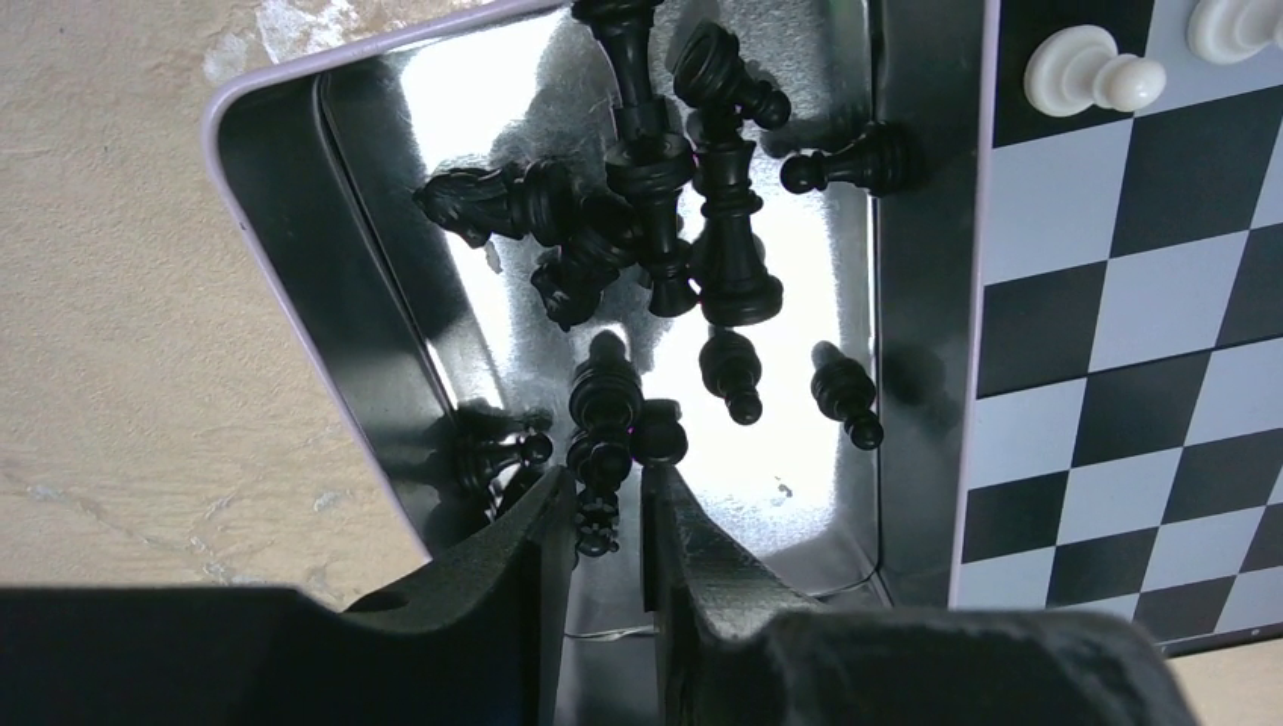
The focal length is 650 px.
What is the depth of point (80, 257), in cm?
14.7
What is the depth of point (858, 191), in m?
0.149
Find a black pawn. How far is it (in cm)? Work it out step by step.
Position in the image: (843, 389)
Edges: (814, 361), (882, 430)
Apparent size = sqrt((882 - 814)^2 + (430 - 361)^2) = 97 px
True size: about 2.5 cm
Distance from the camera = focal length * true size / apparent size = 650 * 2.5 / 97 = 16.8 cm
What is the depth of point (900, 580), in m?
0.201
